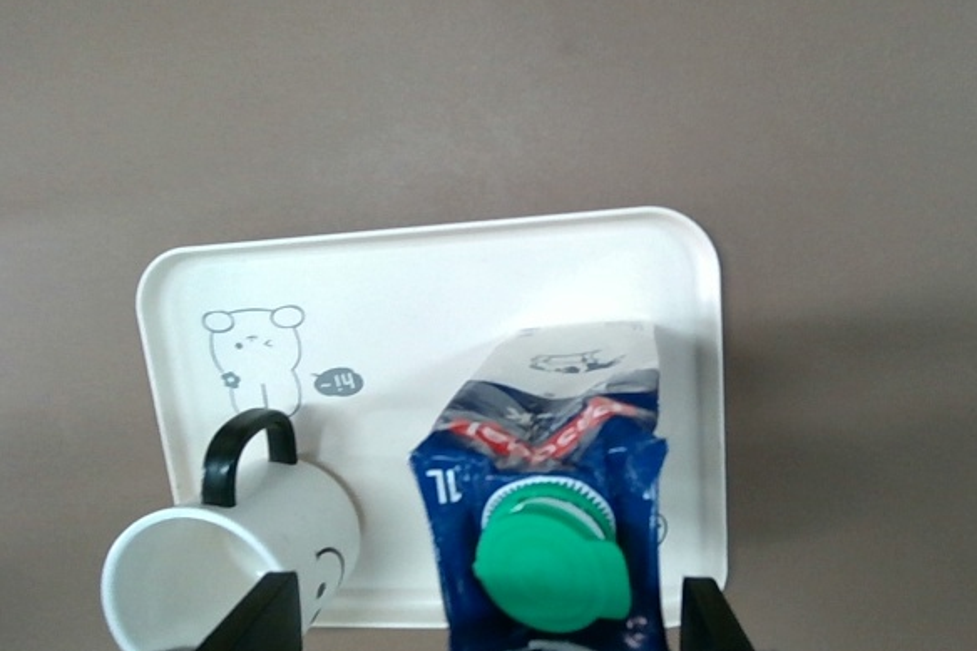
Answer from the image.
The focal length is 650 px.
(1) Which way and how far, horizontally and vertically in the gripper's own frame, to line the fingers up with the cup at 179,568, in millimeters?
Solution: left 173 mm / down 68 mm
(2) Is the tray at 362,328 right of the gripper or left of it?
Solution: left
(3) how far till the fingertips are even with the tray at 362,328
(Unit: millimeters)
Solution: about 191 mm
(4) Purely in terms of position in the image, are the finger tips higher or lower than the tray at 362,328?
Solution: lower
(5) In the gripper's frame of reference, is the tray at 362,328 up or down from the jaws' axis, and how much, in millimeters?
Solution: up 53 mm
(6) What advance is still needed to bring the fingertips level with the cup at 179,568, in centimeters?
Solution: about 16.2 cm
